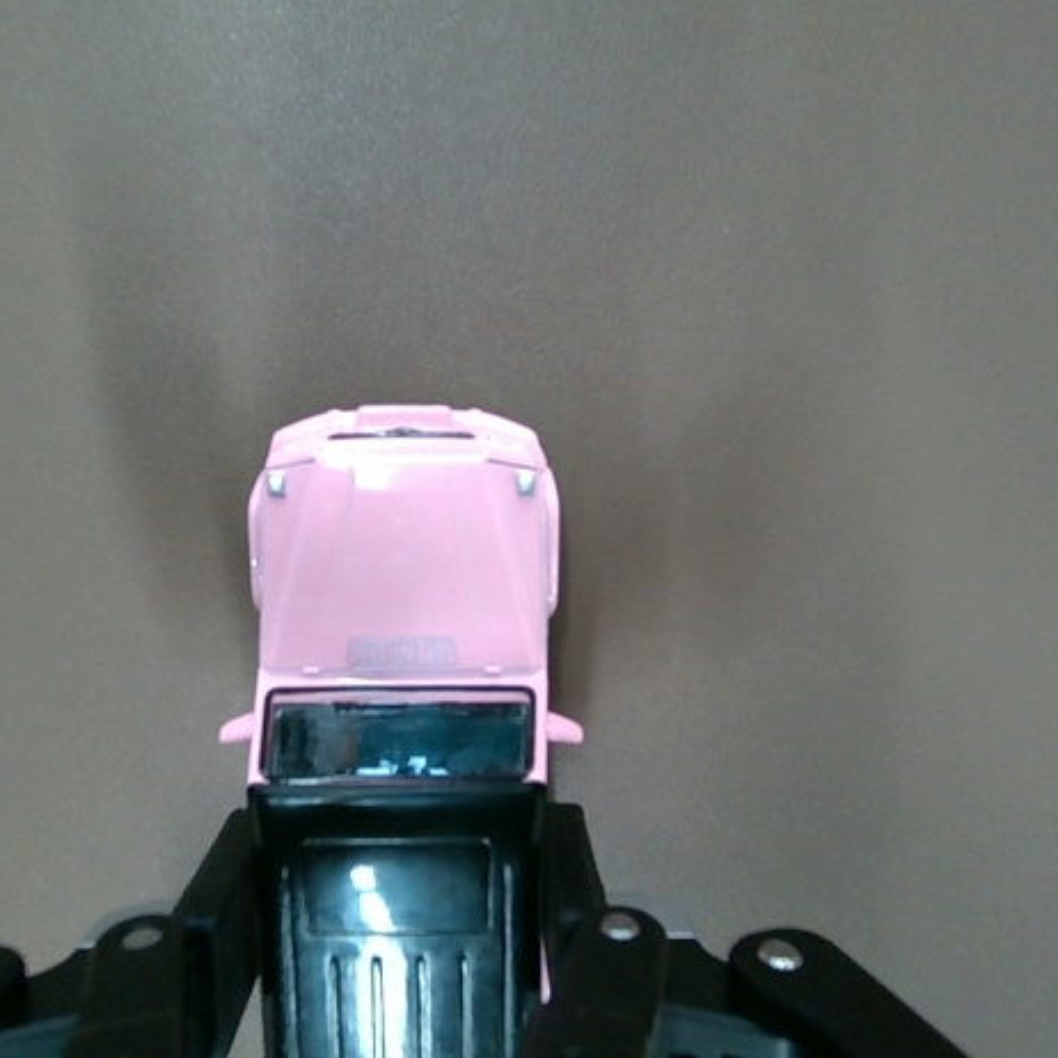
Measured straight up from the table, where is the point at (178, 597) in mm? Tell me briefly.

Its height is 0mm.

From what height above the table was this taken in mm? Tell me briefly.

It's 161mm up.

